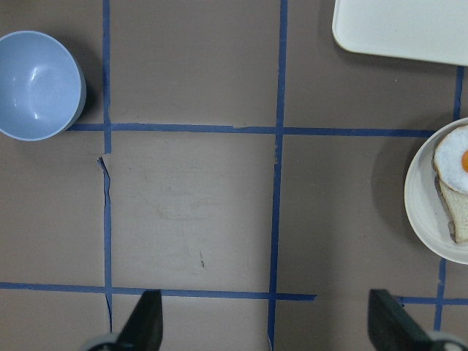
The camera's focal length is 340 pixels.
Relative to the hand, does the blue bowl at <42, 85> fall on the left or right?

left

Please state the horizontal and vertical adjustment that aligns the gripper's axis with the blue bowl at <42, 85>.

0.279 m to the left, then 0.146 m up

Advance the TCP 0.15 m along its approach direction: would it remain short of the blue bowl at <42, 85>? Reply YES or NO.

YES

